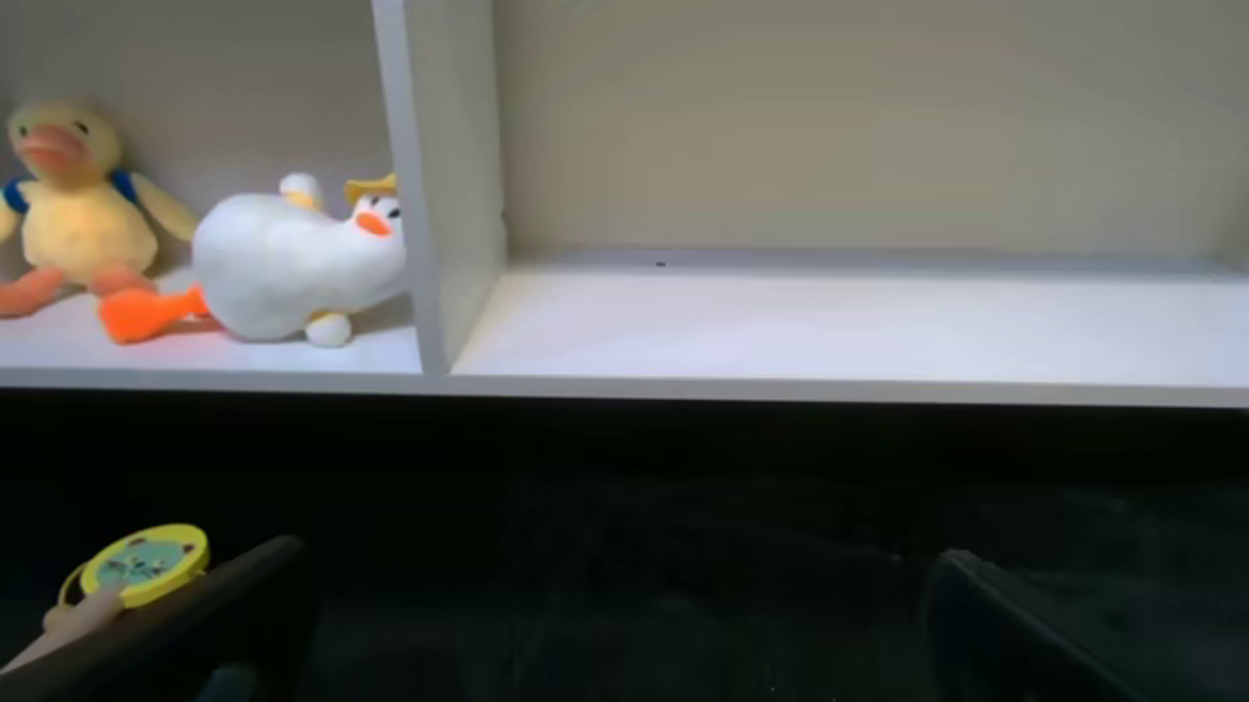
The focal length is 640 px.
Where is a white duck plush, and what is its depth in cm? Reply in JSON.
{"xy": [297, 270], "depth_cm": 30.0}
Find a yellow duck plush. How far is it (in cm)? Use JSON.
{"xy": [88, 236], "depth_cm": 35.9}
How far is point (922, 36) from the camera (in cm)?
41.0
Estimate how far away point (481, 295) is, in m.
0.369
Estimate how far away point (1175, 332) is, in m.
0.368
